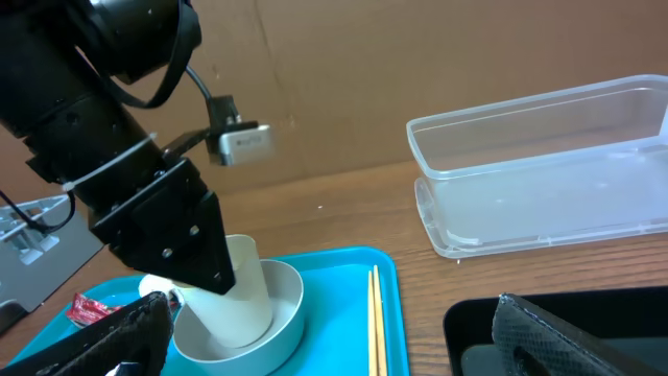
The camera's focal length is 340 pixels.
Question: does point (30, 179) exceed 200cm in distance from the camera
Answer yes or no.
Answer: no

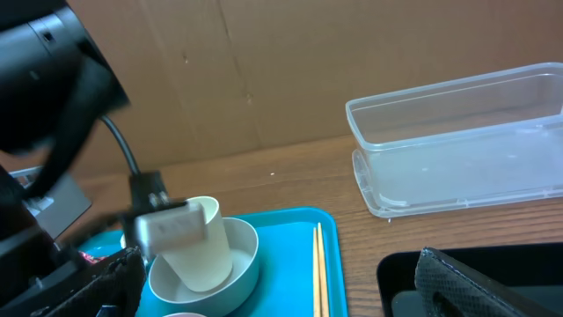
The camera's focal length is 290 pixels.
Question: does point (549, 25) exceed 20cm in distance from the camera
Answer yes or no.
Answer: yes

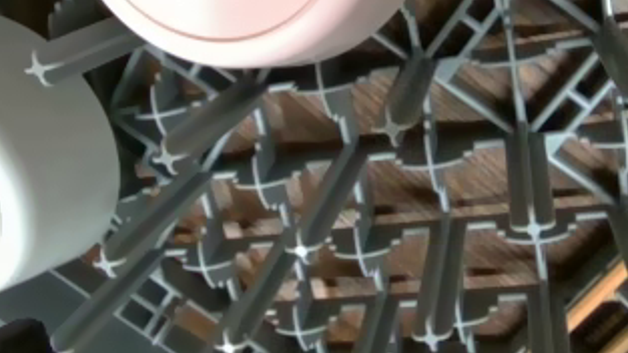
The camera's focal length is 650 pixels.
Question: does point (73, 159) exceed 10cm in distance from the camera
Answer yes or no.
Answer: yes

